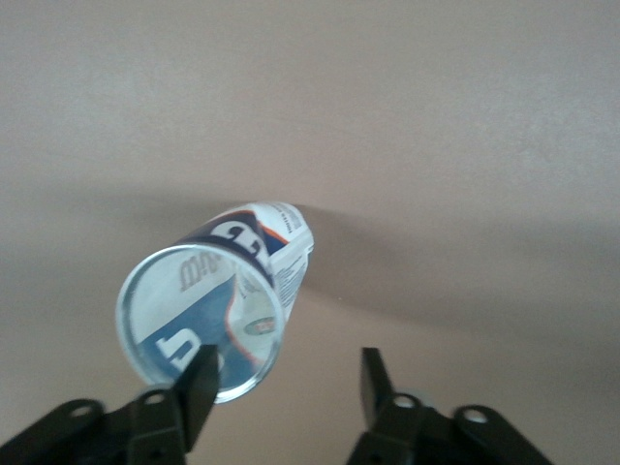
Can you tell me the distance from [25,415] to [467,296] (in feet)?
1.669

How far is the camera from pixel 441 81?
32.7 centimetres

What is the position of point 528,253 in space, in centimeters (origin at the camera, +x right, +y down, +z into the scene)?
(20.1, 1.6, 34.8)

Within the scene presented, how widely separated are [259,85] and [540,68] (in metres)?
0.244

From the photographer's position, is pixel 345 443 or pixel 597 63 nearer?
pixel 597 63

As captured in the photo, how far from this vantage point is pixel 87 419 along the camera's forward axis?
10.2 centimetres

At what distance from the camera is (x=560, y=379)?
14.45 inches

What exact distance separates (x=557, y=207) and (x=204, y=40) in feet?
1.160

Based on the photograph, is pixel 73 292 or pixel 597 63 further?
pixel 73 292

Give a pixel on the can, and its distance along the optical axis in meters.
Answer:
(223, 300), 0.205 meters

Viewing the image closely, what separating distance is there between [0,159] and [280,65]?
0.299 m

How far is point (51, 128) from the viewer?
1.197 ft

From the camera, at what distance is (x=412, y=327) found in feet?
1.218

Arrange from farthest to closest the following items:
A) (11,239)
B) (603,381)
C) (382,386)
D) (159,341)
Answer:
1. (11,239)
2. (603,381)
3. (159,341)
4. (382,386)

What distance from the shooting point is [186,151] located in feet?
1.173

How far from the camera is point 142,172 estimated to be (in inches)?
14.39

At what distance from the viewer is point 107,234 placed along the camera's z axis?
38.1 centimetres

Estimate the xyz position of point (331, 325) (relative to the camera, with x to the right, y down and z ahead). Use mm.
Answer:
(19, 90, 378)
